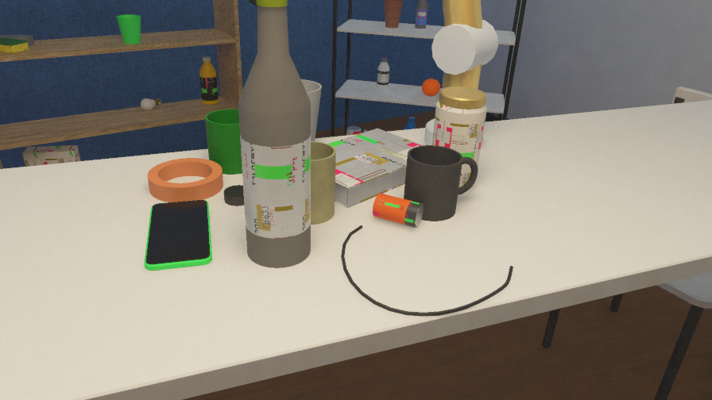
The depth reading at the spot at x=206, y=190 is 777 mm.
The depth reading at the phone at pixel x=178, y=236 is 674 mm.
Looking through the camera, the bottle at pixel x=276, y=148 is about 568 mm away.
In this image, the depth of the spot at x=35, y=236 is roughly 676 mm.
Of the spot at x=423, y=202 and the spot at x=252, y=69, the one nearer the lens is the spot at x=252, y=69.
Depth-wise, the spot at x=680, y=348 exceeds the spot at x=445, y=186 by 732 mm.
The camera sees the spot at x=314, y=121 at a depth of 913 mm.
